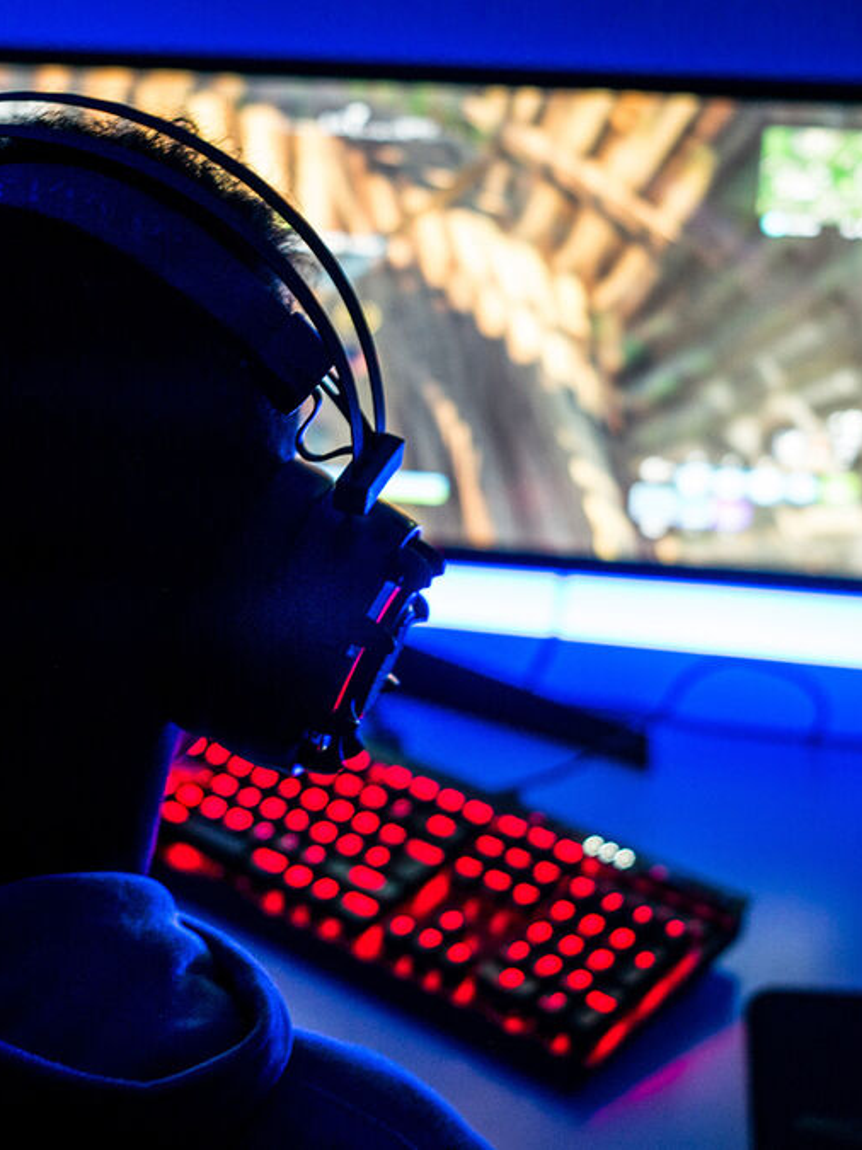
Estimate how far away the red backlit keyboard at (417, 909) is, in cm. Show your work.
Opposite edges: (172, 765), (680, 995)
Real size ≈ 34.8 cm
Size in the image = √((680 − 172)² + (995 − 765)²) = 558 px
Focal length ≈ 1640 px
Depth = focal length × real size ÷ size in the image = 1640 × 34.8 ÷ 558 = 102.3 cm
